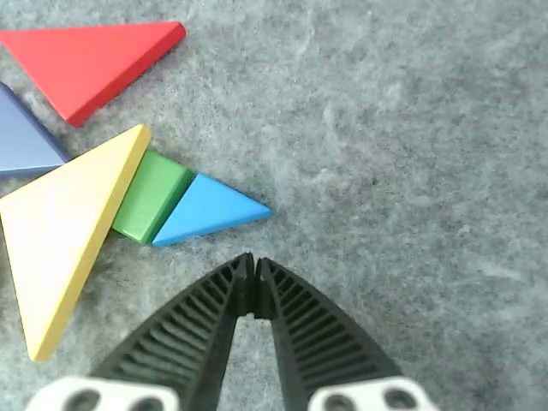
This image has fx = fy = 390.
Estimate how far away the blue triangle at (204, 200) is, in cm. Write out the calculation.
Real span ≈ 2.4 cm
Edge pixels: (197, 175), (213, 232)
Apparent span = sqrt((213 - 197)^2 + (232 - 175)^2) = 59 px
Depth = focal length * real span / apparent span = 390 * 2.4 / 59 = 15.9 cm
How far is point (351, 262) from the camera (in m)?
0.15
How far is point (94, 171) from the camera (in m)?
0.15
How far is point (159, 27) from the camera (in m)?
0.18
